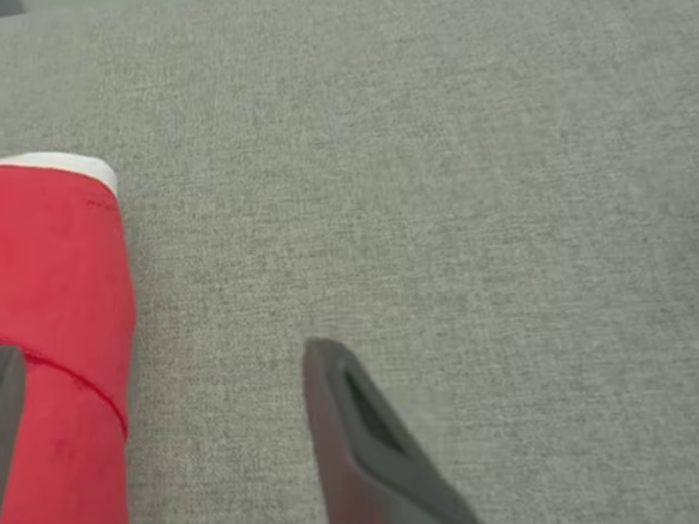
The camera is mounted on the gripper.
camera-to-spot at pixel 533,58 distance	27.3 cm
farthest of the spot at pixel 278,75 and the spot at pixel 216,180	the spot at pixel 278,75
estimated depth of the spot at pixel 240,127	24.6 cm
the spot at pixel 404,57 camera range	27.3 cm
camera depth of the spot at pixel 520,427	18.6 cm
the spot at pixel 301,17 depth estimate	29.2 cm
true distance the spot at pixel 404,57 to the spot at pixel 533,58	4.2 cm
